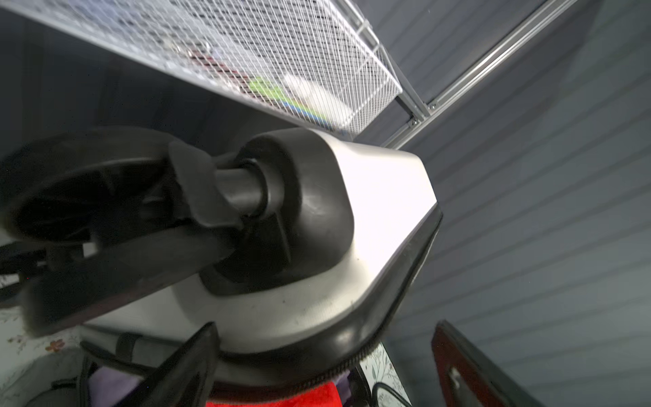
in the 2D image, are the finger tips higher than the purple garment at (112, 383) Yes.
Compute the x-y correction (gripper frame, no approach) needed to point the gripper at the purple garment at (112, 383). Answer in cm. Move 21.7 cm to the left and 17.0 cm down.
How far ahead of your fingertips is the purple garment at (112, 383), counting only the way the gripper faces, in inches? About 2.8 in.
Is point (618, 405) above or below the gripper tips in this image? In the image, point (618, 405) is below the gripper tips.
